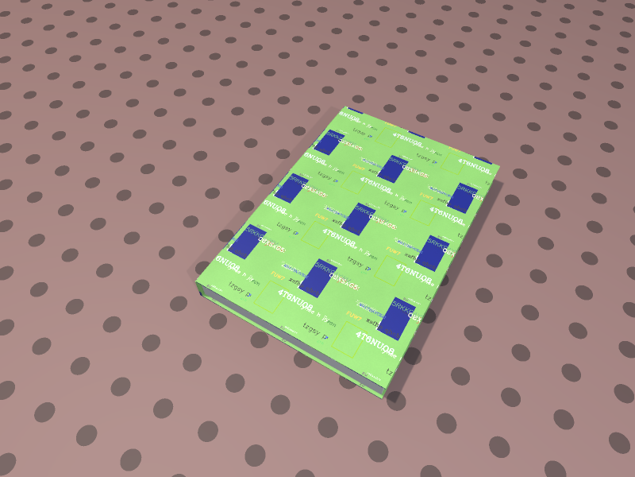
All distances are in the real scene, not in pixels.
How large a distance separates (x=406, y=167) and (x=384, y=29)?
0.215m

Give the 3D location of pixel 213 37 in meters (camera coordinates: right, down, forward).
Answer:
(-0.106, -0.204, 0.494)

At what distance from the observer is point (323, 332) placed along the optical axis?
0.944ft

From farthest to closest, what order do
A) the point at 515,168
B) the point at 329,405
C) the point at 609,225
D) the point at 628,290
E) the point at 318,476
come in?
1. the point at 515,168
2. the point at 609,225
3. the point at 628,290
4. the point at 329,405
5. the point at 318,476

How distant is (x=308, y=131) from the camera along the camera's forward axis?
415 millimetres

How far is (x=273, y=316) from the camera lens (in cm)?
29.4

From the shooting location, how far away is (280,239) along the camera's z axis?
32.6 centimetres

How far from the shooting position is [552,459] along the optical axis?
0.873 feet

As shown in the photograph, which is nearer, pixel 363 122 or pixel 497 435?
pixel 497 435

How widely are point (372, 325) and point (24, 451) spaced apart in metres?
0.206

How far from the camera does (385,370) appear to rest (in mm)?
275

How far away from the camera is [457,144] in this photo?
0.407 m

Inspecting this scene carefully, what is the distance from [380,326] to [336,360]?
34 mm

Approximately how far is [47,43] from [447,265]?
1.470 feet

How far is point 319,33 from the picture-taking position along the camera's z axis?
49.9 cm

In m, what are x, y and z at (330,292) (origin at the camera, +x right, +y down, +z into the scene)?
(0.008, 0.033, 0.303)
